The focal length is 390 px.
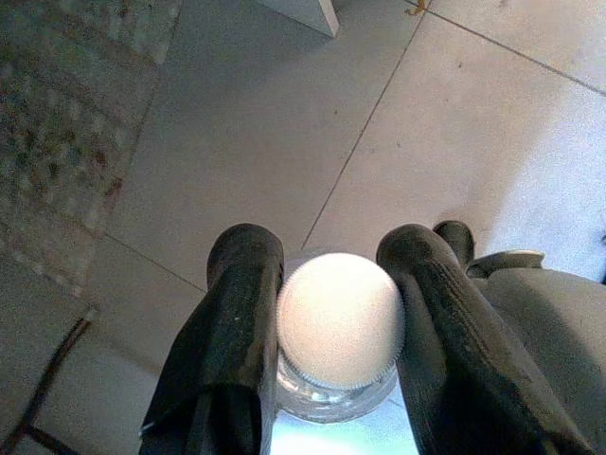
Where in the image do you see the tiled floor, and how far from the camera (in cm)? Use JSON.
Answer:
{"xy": [237, 143], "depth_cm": 66.5}

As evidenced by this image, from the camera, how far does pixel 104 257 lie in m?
0.77

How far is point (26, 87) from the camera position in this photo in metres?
0.72

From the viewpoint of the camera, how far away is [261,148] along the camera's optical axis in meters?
0.66

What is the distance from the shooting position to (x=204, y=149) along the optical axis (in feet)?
2.24

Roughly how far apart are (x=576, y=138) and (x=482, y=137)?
133mm

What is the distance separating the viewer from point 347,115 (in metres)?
0.62

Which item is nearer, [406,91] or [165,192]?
[406,91]

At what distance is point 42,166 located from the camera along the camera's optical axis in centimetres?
75.5

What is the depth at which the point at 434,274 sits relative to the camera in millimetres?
79

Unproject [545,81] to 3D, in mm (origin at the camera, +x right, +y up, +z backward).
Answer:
(348, 210, -559)

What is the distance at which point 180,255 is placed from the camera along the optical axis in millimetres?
736

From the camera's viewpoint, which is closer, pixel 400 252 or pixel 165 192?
pixel 400 252

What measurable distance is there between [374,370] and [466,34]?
61.9 centimetres

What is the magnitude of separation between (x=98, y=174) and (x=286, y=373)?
77.9 centimetres

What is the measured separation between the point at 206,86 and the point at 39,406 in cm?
70.2

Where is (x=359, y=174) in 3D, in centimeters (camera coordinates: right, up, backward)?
(8.3, 8.2, -63.4)
